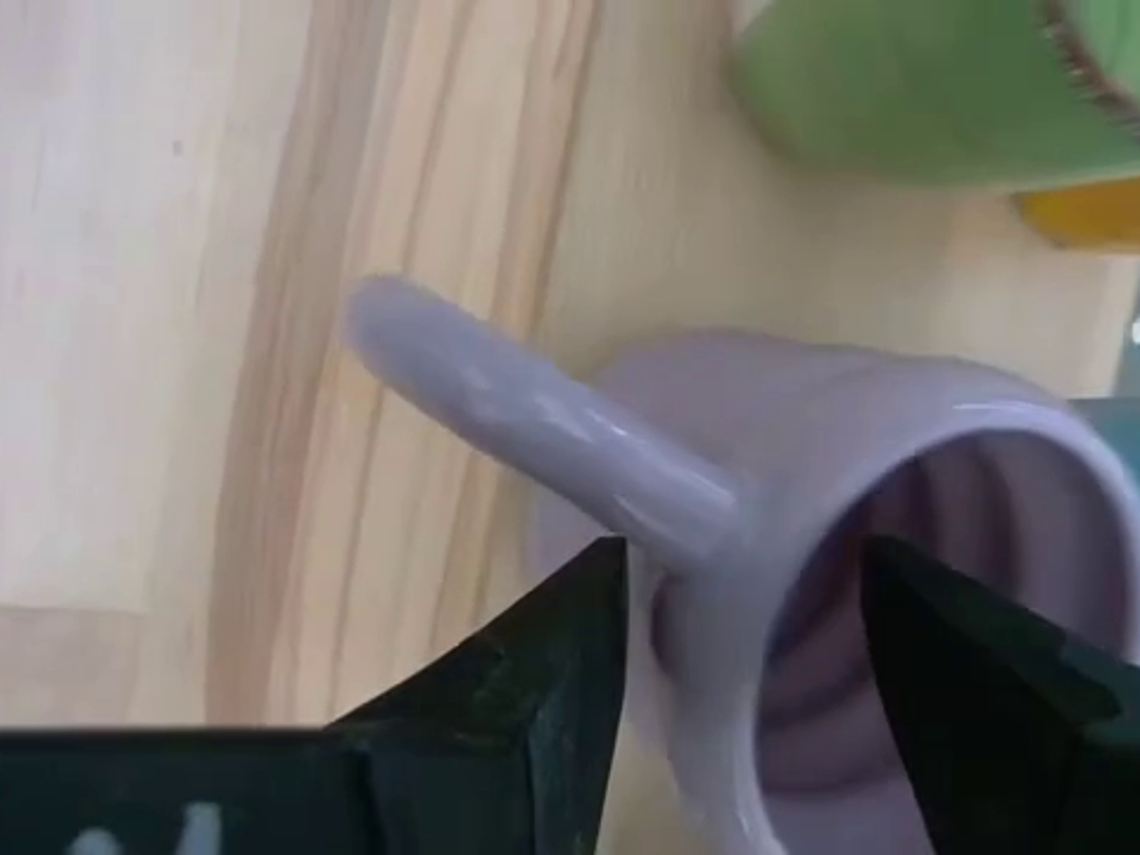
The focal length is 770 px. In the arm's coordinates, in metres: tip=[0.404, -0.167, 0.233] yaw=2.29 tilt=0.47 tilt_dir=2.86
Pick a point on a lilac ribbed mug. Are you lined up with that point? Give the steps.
Lilac ribbed mug: pixel (735, 419)
Where the gripper would land: (754, 562)
Gap right in the image ≈ 0.002 m
Gap up in the image ≈ 0.019 m
Image right, in the arm's axes = (cos(yaw), sin(yaw)) = (cos(2.29), sin(2.29)) = (-0.659, 0.752)
Image up, in the arm's axes = (-sin(yaw), cos(yaw)) = (-0.752, -0.659)
Move = gap right * image right + gap up * image up = 0.002 * (-0.659, 0.752) + 0.019 * (-0.752, -0.659) = (-0.016, -0.011) m
New position = tip + move = (0.404, -0.167) + (-0.016, -0.011) = (0.388, -0.178) m
Length of the move = sqrt((-0.016)^2 + (-0.011)^2) = 0.019 m
Lined up (within 0.02 m)? 0.019 < 0.02, so yes
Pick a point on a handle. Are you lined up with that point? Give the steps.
Handle: pixel (542, 428)
Where the gripper would land: (754, 562)
Gap right in the image ≈ -0.029 m
Gap up in the image ≈ 0.020 m
Image right, in the arm's axes = (cos(yaw), sin(yaw)) = (cos(2.29), sin(2.29)) = (-0.659, 0.752)
Image up, in the arm's axes = (-sin(yaw), cos(yaw)) = (-0.752, -0.659)
Move = gap right * image right + gap up * image up = -0.029 * (-0.659, 0.752) + 0.020 * (-0.752, -0.659) = (0.004, -0.035) m
New position = tip + move = (0.404, -0.167) + (0.004, -0.035) = (0.408, -0.202) m
Length of the move = sqrt(0.004^2 + (-0.035)^2) = 0.035 m
Lined up (within 0.02 m)? 0.035 >= 0.02, so no
